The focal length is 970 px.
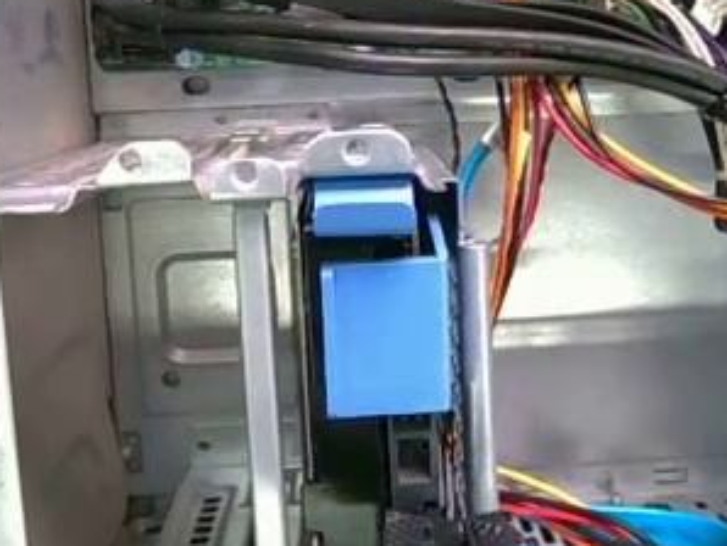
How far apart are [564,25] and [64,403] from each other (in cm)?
16.2

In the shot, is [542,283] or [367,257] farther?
[542,283]

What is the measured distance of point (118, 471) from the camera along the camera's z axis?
1.012 feet

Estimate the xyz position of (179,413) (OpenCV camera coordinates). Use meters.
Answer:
(-0.060, 0.045, 0.326)

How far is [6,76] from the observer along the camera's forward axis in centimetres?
22.4

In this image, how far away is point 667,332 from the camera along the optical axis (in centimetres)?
32.7

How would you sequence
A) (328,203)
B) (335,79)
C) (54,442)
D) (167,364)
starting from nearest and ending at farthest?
(328,203) < (54,442) < (335,79) < (167,364)

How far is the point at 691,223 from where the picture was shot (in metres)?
0.32

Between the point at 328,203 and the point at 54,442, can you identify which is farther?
the point at 54,442

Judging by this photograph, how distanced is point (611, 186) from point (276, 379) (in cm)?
18.5

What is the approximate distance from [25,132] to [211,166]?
0.333 ft

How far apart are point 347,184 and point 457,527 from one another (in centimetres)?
5.8

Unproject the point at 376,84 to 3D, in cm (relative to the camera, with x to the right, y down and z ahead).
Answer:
(0.4, -5.9, 29.8)

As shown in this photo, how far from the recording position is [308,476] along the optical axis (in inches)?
6.74

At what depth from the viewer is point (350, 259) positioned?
159 millimetres

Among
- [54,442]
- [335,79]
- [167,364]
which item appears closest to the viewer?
[54,442]

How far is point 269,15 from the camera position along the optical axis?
8.83 inches

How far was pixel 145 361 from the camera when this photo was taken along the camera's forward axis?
32.2 cm

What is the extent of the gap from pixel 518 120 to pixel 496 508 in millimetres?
101

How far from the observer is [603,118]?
314 millimetres

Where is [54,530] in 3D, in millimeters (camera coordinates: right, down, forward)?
(-74, 61, 242)

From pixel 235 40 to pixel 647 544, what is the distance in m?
0.14

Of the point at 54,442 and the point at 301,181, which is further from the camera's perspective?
the point at 54,442
